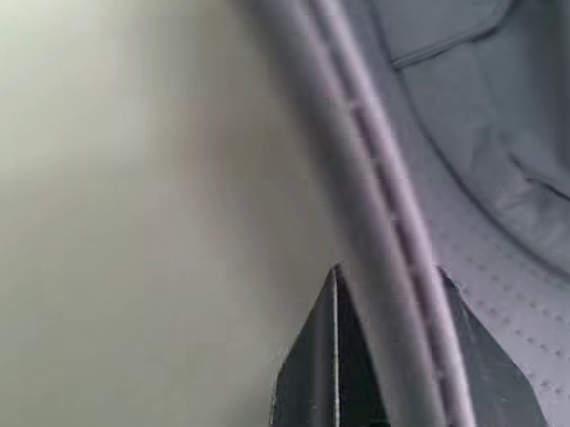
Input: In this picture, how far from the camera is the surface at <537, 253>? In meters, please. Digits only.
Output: 0.104
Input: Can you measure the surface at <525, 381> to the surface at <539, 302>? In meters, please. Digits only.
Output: 0.043
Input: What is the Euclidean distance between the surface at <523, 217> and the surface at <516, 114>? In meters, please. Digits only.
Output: 0.021
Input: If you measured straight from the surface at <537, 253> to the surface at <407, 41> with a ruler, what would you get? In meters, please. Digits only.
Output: 0.052
